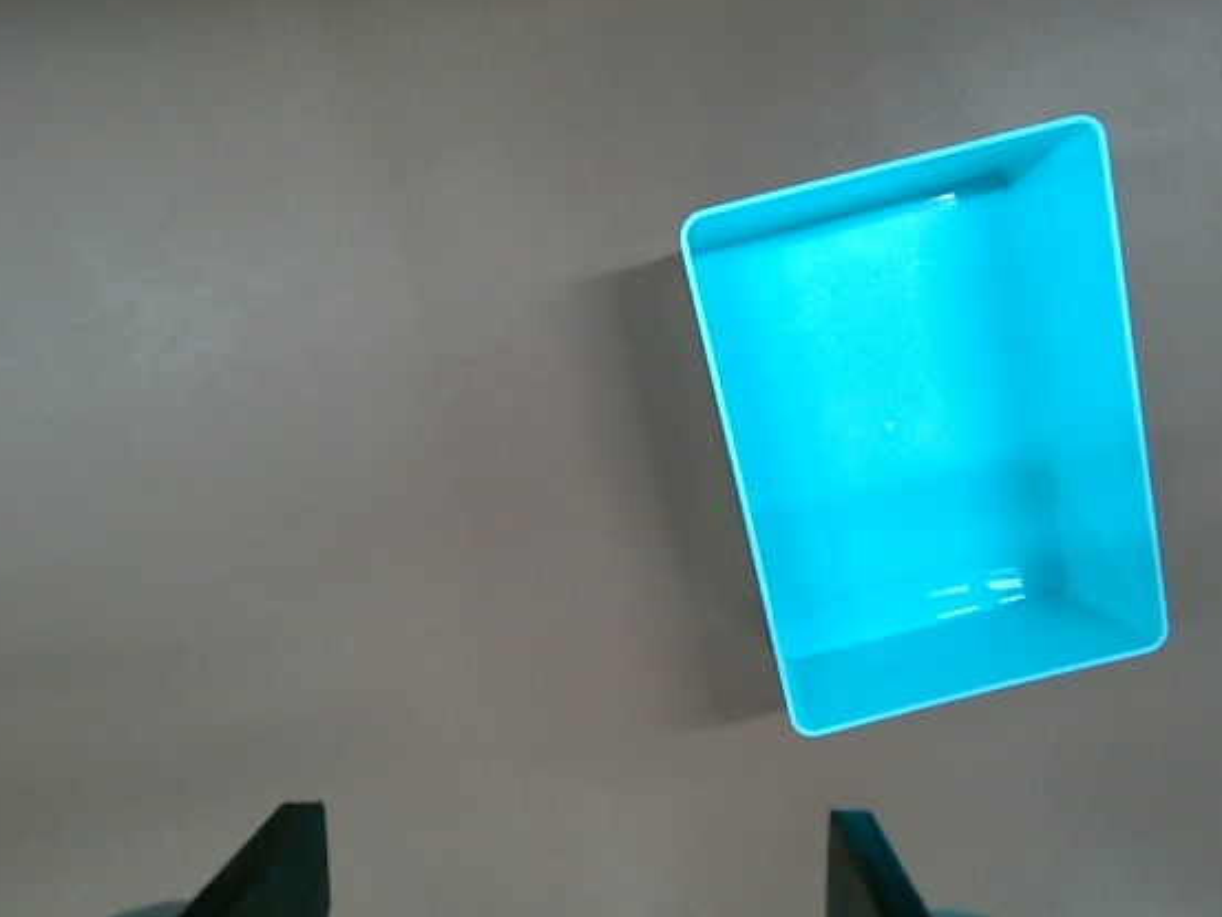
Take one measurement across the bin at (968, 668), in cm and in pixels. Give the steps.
True size: about 25.2 cm
Edges: (735, 475), (1137, 382)
Size in pixels = sqrt((1137 - 735)^2 + (475 - 382)^2) = 413 px
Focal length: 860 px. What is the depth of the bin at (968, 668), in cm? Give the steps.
Depth = focal length * true size / size in pixels = 860 * 25.2 / 413 = 52.5 cm
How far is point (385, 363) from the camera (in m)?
0.578
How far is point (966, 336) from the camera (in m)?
0.585
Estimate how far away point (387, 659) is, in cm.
61.8
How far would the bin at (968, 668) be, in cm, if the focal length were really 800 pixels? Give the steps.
Depth = focal length * true size / size in pixels = 800 * 25.2 / 413 = 48.8 cm
